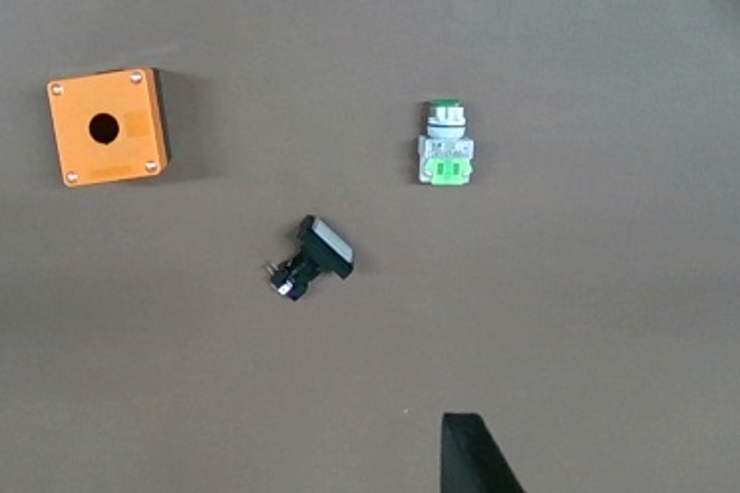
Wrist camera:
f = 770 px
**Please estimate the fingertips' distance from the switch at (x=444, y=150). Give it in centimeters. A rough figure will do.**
45 cm

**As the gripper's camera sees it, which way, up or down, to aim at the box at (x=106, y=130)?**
up

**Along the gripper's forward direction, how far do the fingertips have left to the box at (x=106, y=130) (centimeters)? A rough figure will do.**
40 cm

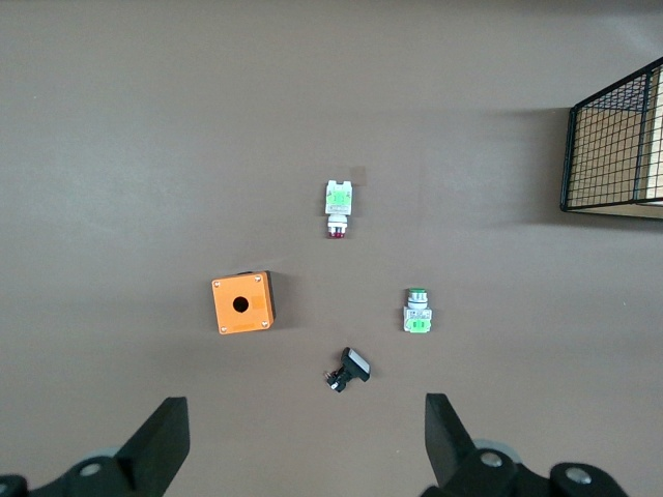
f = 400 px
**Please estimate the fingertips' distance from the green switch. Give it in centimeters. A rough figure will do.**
45 cm

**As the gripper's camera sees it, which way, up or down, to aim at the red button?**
up

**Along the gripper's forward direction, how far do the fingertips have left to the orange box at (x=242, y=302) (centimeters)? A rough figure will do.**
40 cm

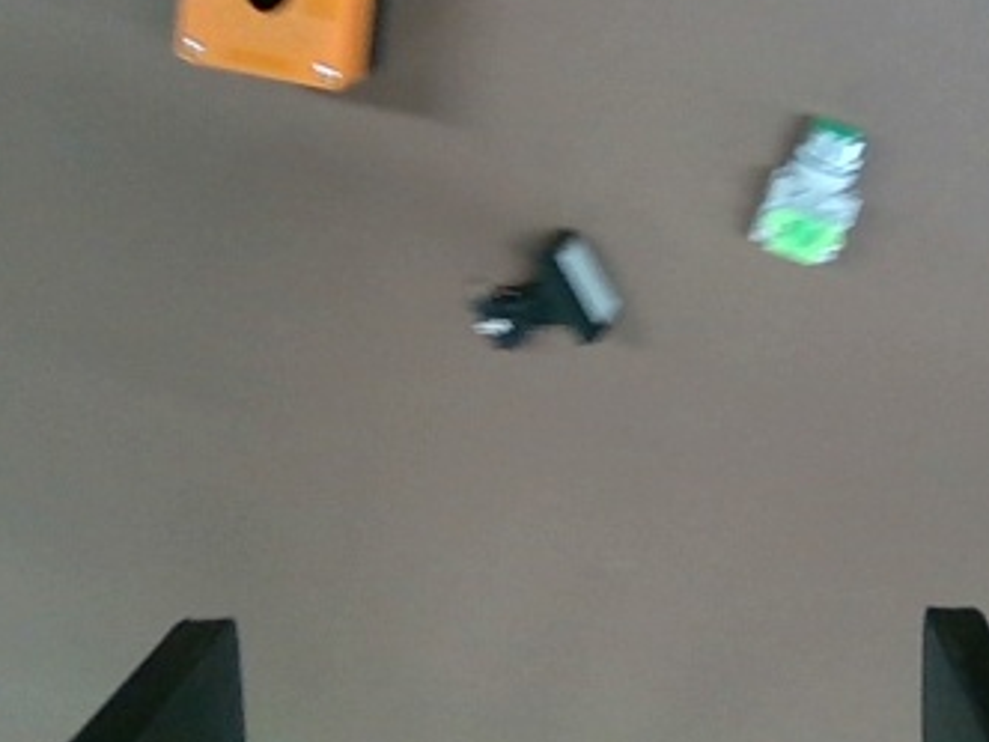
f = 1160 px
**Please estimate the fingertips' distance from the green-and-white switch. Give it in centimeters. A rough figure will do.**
38 cm

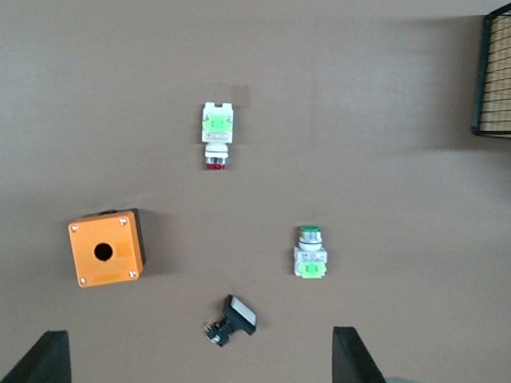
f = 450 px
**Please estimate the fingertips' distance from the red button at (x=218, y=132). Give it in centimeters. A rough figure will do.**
40 cm

